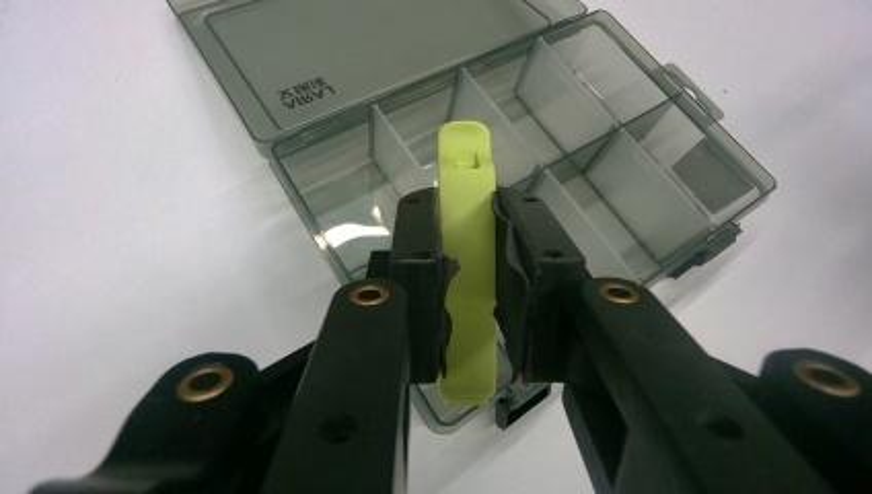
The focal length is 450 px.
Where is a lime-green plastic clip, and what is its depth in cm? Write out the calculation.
Location: (467, 175)
Edge pixels: (466, 122), (466, 404)
Apparent span = 404 − 122 = 282 px
True span ≈ 6.3 cm
Distance = focal length × true span / apparent span = 450 × 6.3 / 282 = 10.1 cm
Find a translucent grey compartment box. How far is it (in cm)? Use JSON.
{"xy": [346, 87], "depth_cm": 23.6}
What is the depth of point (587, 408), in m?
0.075
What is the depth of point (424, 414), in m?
0.150
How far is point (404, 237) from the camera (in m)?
0.085
